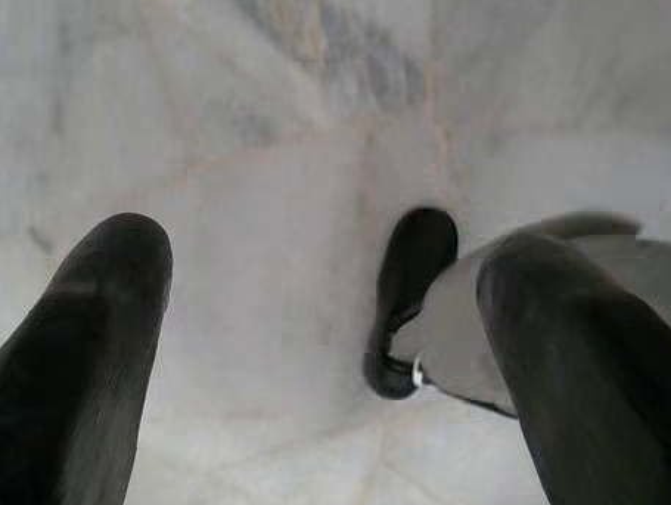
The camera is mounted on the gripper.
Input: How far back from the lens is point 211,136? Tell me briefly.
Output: 23.9in from the camera.
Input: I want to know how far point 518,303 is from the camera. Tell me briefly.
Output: Point 518,303 sits about 3.7in away.
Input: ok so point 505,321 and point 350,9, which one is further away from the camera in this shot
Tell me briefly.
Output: Point 350,9 is deeper.
